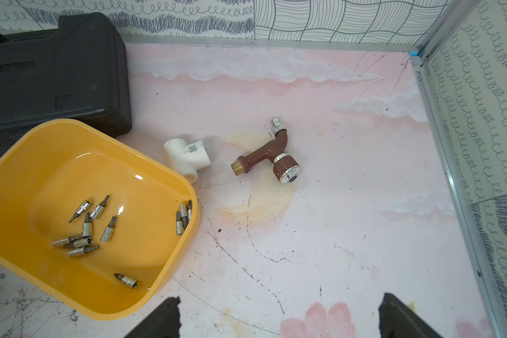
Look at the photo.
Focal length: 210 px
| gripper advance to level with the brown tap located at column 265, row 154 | 25.9 cm. |
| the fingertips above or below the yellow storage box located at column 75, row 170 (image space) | Below. |
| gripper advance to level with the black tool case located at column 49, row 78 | 26.0 cm. |
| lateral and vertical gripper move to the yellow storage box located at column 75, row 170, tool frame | 30.7 cm left / 3.7 cm down. |
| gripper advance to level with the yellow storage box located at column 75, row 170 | 22.9 cm. |
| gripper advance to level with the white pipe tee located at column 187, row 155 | 23.0 cm. |
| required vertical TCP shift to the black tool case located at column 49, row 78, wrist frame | 8.0 cm up. |
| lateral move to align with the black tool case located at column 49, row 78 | 32.0 cm left. |
